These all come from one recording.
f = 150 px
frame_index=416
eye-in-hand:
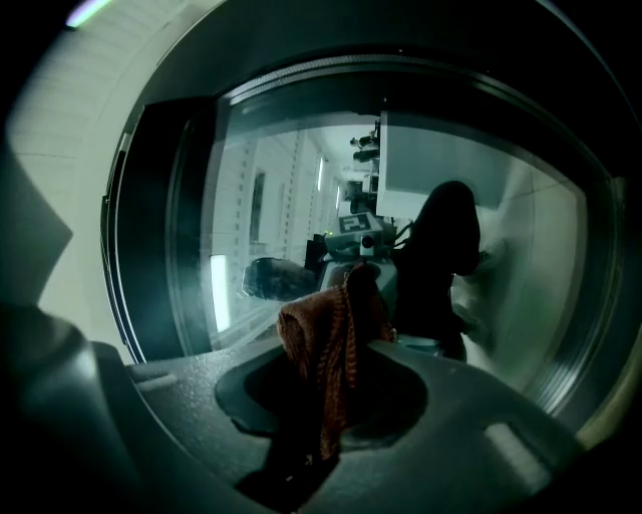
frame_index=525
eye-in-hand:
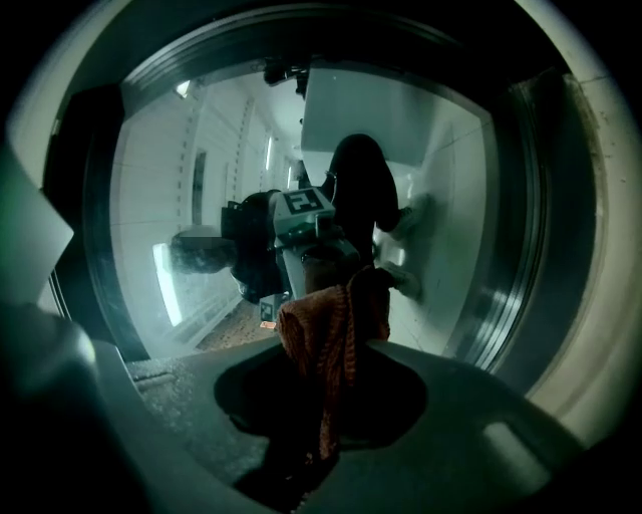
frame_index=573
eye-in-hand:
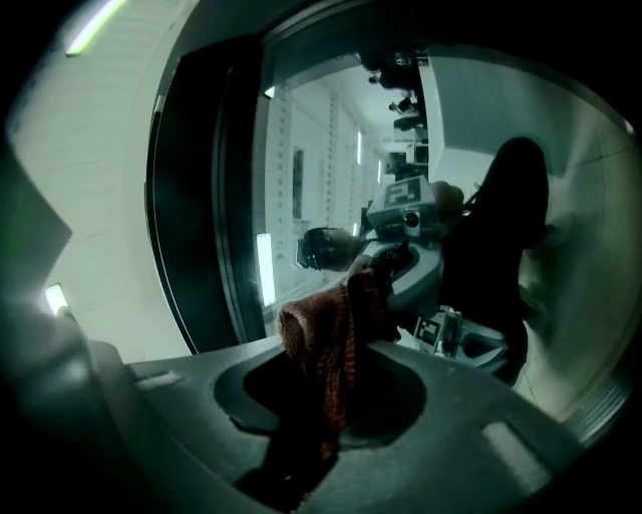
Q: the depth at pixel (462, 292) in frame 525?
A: Looks like 0.366 metres.
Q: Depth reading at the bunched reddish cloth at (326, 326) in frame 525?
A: About 0.081 metres from the camera.
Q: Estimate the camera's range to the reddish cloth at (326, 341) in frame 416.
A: Estimated at 0.081 metres.
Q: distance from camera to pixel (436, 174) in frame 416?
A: Roughly 0.498 metres from the viewpoint.
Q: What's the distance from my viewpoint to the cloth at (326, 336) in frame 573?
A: Looks like 0.083 metres.
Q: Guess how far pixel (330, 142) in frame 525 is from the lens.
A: That's 0.557 metres.
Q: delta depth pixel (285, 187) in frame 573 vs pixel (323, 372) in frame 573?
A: Depth difference is 2.615 metres.
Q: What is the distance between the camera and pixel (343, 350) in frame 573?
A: 0.083 metres from the camera.
